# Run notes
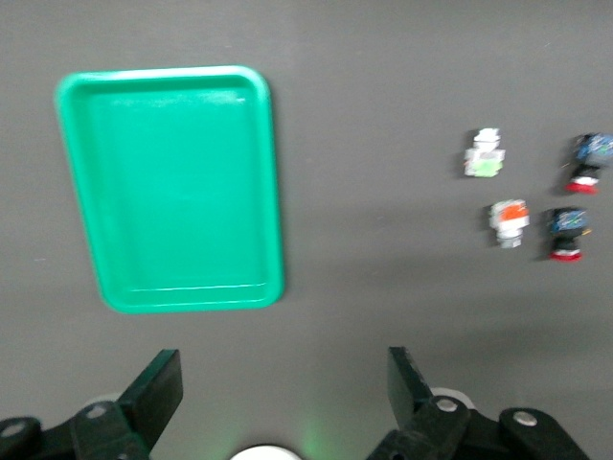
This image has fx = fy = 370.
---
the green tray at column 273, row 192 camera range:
49.7 cm
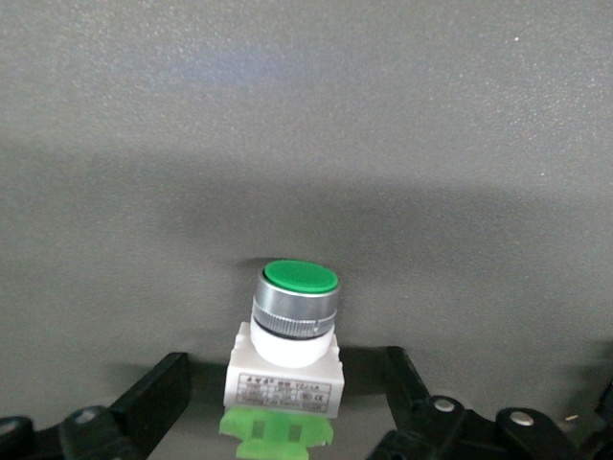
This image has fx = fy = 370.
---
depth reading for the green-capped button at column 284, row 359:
12.0 cm
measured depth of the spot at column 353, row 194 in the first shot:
53.3 cm
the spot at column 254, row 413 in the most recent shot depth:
12.1 cm
